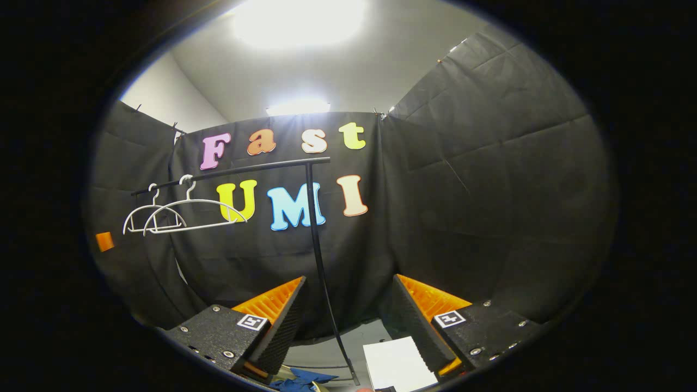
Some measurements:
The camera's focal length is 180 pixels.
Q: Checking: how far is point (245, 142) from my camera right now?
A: 42.1 inches
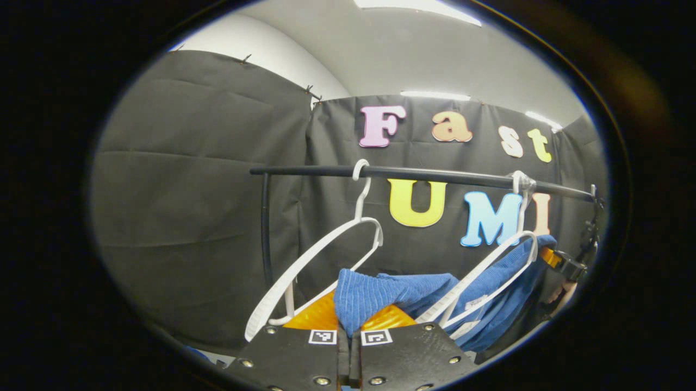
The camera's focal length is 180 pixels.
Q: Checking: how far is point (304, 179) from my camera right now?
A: 42.8 inches
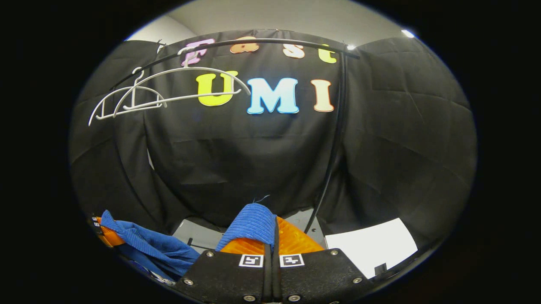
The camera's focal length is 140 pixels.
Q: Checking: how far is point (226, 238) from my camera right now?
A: 3.6 inches
